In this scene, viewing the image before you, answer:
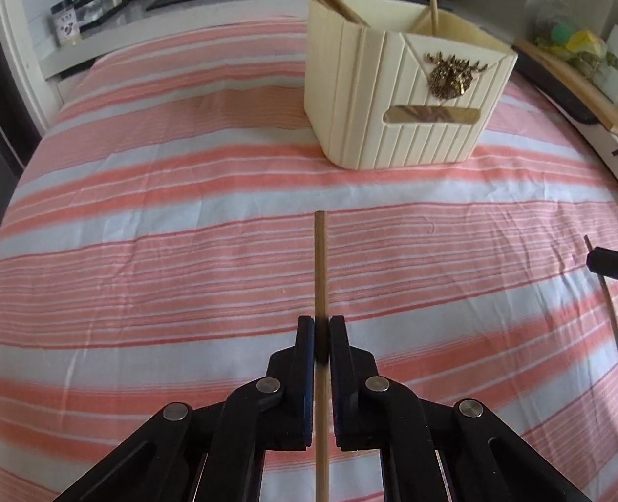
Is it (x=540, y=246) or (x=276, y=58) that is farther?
(x=276, y=58)

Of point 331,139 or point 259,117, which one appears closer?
point 331,139

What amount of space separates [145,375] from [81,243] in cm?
12.5

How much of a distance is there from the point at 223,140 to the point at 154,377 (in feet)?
0.67

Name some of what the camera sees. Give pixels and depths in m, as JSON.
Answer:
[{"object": "pink-and-white striped cloth", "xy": [174, 242], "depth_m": 0.201}, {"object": "cream ribbed plastic utensil box", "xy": [394, 120], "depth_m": 0.205}]

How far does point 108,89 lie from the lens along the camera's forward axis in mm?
321

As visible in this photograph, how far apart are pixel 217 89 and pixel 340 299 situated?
27.9 centimetres

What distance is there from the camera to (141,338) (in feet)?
0.54

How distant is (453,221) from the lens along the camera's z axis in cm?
22.4

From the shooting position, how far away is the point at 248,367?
0.16m

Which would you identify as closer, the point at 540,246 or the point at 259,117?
the point at 540,246

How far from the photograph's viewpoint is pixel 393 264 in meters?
0.20

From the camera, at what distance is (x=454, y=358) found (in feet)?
0.55

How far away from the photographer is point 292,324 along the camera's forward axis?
0.18 meters

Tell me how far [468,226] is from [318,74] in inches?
6.99

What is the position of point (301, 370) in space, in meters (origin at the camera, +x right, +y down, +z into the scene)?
(-0.002, 0.034, 0.082)

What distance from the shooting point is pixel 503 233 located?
0.726 feet

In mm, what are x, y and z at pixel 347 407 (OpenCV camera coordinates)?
(9, 39, 67)
